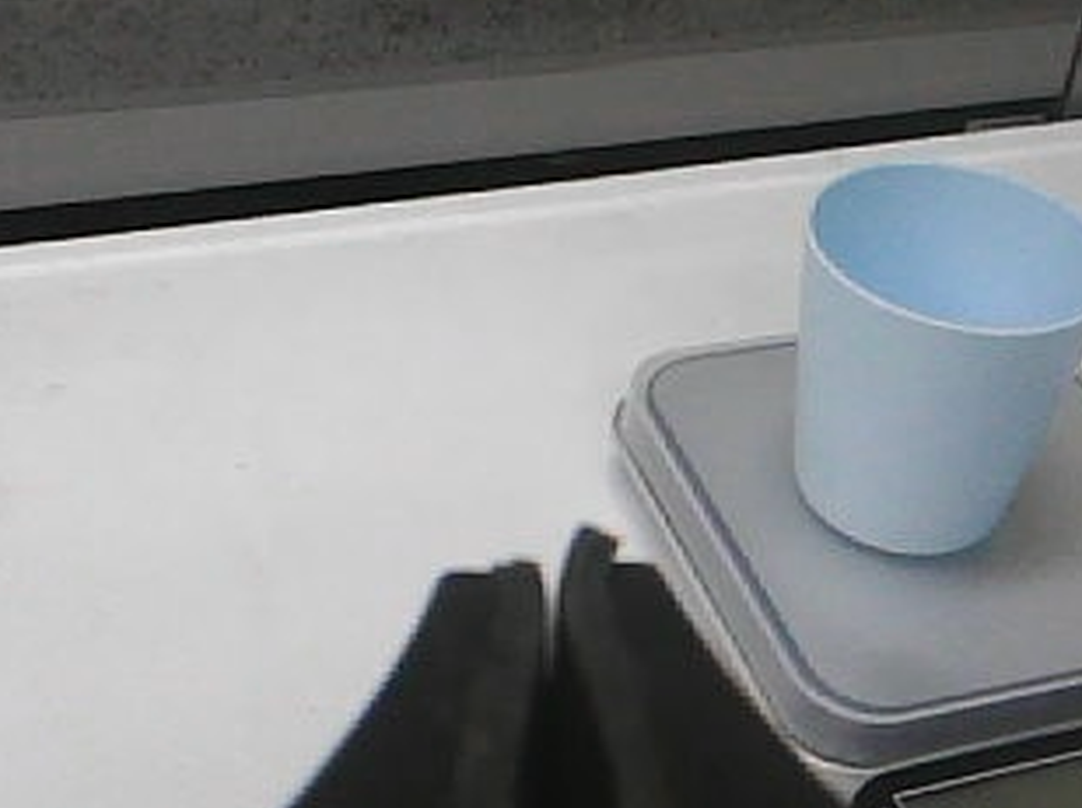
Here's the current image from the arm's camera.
- Do you think the cup is too wide for the gripper fingers if they open to 8.6 cm? (yes/no)
= No
- To head to the cup, should the scale at (1076, 711) move down or up in the image?
= up
- Right or left: which way would the scale at (1076, 711) need to move to be horizontally centred in the frame?
= left
